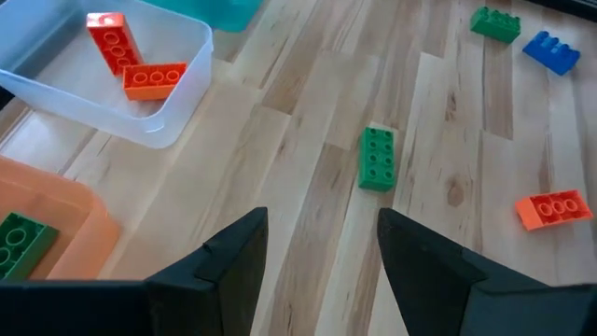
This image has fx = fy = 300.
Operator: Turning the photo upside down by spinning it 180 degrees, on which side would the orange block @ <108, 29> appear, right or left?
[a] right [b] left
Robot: [a]
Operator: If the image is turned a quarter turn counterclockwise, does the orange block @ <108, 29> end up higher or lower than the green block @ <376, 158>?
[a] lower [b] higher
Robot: [a]
